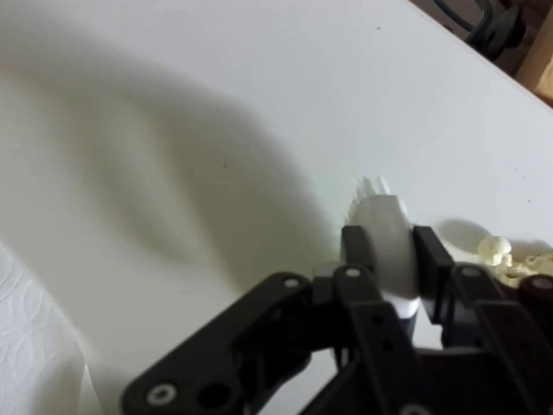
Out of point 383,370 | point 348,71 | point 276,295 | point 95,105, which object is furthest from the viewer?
point 95,105

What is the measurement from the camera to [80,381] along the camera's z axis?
278mm

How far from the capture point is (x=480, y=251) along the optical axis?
22.5cm

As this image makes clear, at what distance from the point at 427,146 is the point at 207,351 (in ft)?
0.559

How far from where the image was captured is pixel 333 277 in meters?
0.127

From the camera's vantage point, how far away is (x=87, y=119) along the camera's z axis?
0.799 ft

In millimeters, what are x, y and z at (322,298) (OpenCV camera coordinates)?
(13, 26, 121)

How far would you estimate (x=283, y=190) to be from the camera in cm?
23.5

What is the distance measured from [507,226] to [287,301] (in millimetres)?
167

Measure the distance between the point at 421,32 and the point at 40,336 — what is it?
0.931 feet

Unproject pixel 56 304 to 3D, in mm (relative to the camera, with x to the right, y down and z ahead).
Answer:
(-133, 59, 269)

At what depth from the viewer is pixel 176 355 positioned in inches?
3.68

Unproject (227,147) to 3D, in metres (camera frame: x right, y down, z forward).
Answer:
(-0.026, -0.033, 0.235)

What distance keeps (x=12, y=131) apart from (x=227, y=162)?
0.124 metres

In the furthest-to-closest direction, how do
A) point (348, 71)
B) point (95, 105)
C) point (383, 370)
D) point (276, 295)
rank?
1. point (95, 105)
2. point (348, 71)
3. point (276, 295)
4. point (383, 370)

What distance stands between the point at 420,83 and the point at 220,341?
0.570 feet

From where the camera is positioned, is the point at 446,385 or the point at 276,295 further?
the point at 276,295

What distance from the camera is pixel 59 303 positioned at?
0.880 feet

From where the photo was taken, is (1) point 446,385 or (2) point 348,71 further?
(2) point 348,71

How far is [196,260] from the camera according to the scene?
251mm

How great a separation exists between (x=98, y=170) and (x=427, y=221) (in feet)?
0.613

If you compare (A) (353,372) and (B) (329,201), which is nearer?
(A) (353,372)

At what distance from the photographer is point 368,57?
0.705ft
